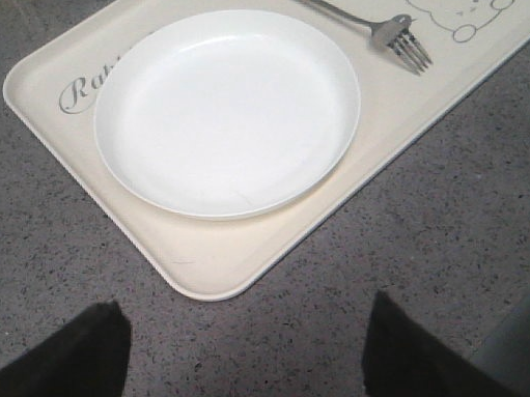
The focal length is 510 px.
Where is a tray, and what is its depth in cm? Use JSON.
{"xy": [210, 258], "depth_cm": 31.6}
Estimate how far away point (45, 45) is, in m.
0.410
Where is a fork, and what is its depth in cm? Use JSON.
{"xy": [392, 34], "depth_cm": 37.6}
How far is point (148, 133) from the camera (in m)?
0.367
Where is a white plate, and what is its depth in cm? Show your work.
Pixel: (228, 112)
Edge pixels: (96, 133), (359, 95)
Size in pixels = √((359 − 96)² + (133 − 95)²) = 266 px
Real size ≈ 18.3 cm
Depth = focal length × real size / size in pixels = 510 × 18.3 / 266 = 35.1 cm
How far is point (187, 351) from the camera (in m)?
0.291
